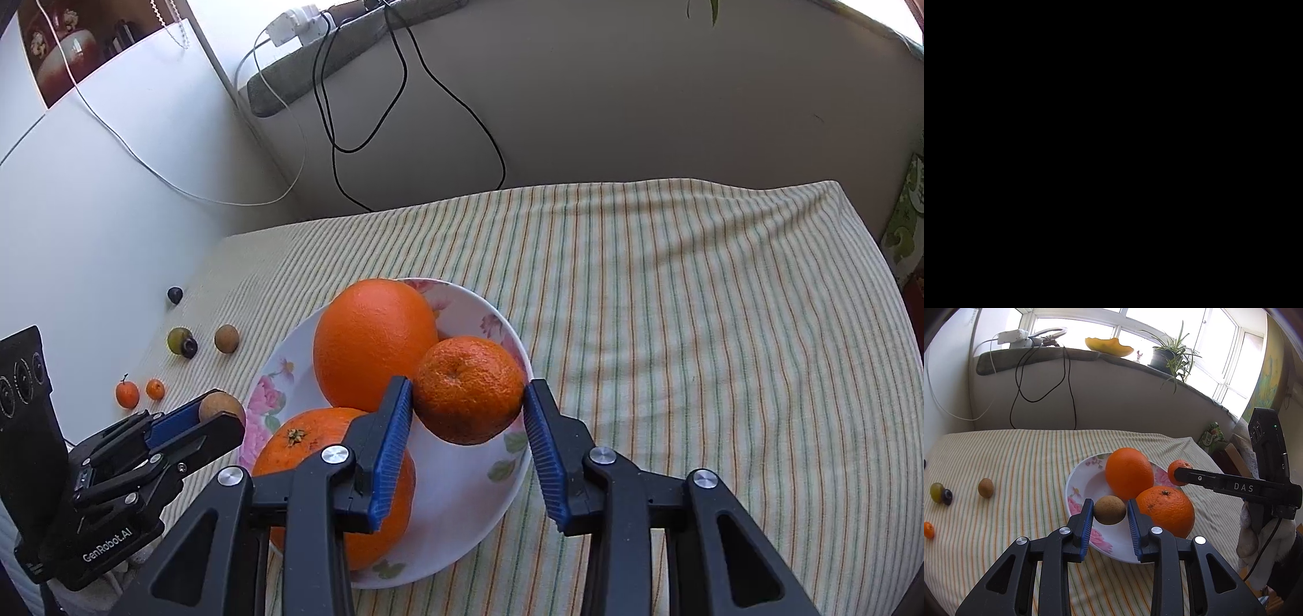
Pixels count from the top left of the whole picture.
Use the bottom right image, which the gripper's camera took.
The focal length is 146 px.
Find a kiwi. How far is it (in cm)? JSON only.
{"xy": [1110, 510], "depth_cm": 10.6}
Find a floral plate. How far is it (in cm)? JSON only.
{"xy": [1087, 482], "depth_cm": 19.9}
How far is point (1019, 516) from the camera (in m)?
0.152
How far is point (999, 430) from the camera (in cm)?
25.9
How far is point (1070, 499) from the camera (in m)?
0.158
